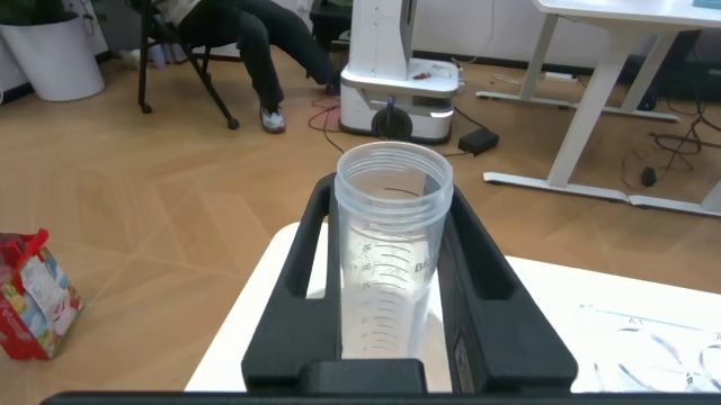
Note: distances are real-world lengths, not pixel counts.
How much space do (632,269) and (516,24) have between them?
2.178 metres

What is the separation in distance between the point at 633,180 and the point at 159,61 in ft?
9.693

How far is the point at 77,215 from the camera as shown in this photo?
1365 mm

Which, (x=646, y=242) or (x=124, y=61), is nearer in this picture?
(x=646, y=242)

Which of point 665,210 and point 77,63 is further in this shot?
point 77,63

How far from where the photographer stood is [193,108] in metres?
2.072

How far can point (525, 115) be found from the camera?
2.141m

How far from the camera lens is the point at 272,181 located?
61.13 inches

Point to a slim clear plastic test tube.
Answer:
(394, 259)

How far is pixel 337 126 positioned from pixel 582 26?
6.834 feet

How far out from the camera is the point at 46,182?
4.963ft

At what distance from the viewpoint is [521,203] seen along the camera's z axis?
1491mm

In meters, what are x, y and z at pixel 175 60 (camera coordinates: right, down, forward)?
(-1.309, -1.032, 2.641)

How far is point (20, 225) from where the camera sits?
4.295ft

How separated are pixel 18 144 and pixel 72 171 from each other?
43.9cm

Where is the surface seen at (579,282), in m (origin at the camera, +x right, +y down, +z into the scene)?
(0.170, 0.062, 0.272)

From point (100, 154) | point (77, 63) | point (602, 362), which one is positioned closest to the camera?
point (602, 362)

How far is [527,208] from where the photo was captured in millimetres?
1466
